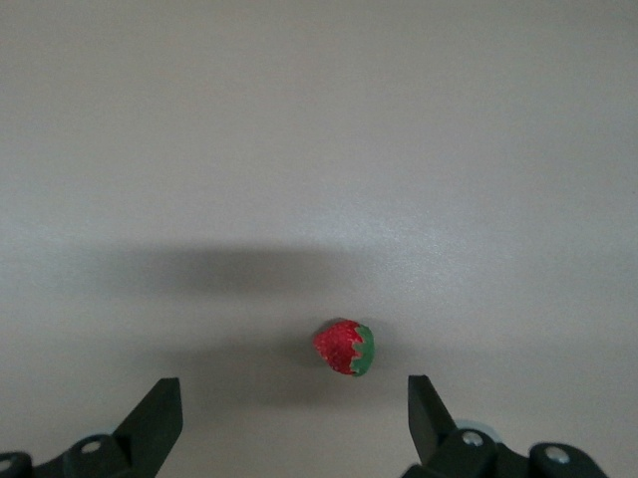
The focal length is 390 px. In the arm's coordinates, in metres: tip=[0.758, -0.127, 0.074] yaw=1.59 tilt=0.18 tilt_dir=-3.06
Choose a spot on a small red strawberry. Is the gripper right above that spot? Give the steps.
Small red strawberry: at (346, 346)
Where the gripper would land: (305, 342)
Error right in the image ≈ 0.025 m
Error up in the image ≈ 0.002 m
Image right, in the arm's axes = (cos(yaw), sin(yaw)) = (cos(1.59), sin(1.59)) = (-0.019, 1.000)
Image up, in the arm's axes = (-sin(yaw), cos(yaw)) = (-1.000, -0.019)
Move = error right · image right + error up · image up = 0.025 · (-0.019, 1.000) + 0.002 · (-1.000, -0.019) = (-0.002, 0.025) m
New position = tip + move = (0.758, -0.127) + (-0.002, 0.025) = (0.756, -0.102) m
Length of the move = √((-0.002)² + 0.025²) = 0.025 m
Lined up (within 0.02 m)? 0.025 ≥ 0.02, so no
